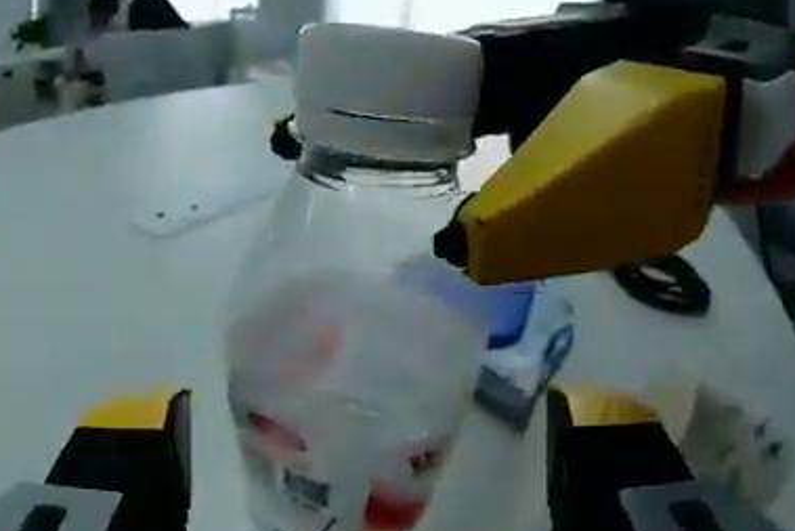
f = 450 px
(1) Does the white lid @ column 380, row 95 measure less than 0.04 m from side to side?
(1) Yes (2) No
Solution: 1
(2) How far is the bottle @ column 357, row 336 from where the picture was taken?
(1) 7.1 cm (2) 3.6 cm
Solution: 1
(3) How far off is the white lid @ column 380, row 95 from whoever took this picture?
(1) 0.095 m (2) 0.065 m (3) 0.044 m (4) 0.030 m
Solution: 2
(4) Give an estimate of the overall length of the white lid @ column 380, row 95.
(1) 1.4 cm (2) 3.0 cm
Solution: 2
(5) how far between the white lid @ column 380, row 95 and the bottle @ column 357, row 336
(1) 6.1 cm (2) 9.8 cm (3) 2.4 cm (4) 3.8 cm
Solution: 4
